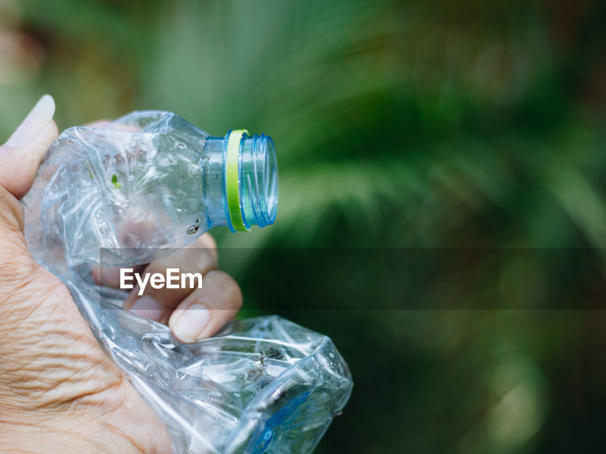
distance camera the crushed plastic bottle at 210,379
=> 18.6 cm
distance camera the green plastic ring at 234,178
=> 16.5 cm
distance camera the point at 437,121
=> 27.2 cm
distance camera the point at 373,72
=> 27.8 cm
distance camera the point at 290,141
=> 27.2 cm
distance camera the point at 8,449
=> 17.2 cm
